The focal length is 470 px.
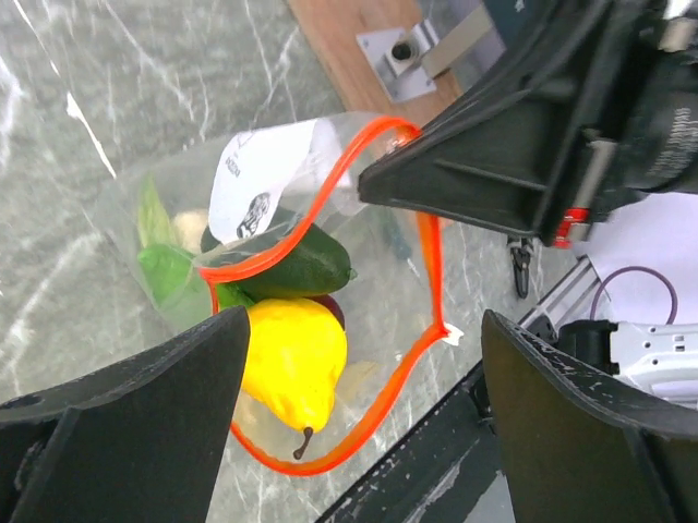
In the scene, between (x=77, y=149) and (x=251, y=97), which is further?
(x=251, y=97)

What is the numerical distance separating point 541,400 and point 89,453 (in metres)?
0.08

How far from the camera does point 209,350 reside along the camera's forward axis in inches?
4.62

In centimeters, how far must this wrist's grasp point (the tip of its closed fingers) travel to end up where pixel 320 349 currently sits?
13.8

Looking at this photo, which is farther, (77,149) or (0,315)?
(77,149)

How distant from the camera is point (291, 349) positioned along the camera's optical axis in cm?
27.4

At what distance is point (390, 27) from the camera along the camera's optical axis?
25.60 inches

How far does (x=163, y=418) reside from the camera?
0.310ft

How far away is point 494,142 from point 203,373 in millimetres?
147

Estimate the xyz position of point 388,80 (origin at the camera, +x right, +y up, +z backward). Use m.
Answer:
(0.053, 0.238, -0.616)

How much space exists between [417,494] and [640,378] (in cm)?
26.1

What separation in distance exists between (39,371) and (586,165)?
0.38 metres

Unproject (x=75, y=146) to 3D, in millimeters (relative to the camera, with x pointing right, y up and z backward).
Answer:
(-227, 96, -407)

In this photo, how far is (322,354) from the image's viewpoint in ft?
0.92

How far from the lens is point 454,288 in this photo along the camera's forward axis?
0.60 m

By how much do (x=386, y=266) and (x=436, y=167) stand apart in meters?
0.35

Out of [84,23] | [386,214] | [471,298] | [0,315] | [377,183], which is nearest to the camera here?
[377,183]

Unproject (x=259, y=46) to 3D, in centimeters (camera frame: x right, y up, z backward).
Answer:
(-10.0, 24.2, -53.7)

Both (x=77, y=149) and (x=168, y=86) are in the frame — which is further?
(x=168, y=86)

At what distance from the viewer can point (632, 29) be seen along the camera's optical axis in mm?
161

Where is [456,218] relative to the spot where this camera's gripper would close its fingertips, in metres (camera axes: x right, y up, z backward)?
(0.043, 0.038, -0.060)

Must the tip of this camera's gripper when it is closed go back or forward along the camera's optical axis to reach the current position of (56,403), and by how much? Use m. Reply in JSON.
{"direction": "back", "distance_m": 0.072}

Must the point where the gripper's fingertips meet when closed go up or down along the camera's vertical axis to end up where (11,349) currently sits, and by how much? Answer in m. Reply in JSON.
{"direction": "down", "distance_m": 0.044}

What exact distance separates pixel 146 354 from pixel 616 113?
187 millimetres

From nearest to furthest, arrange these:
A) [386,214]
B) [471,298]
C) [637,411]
[637,411]
[386,214]
[471,298]

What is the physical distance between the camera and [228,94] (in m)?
0.50

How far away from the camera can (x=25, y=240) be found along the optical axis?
0.37 metres
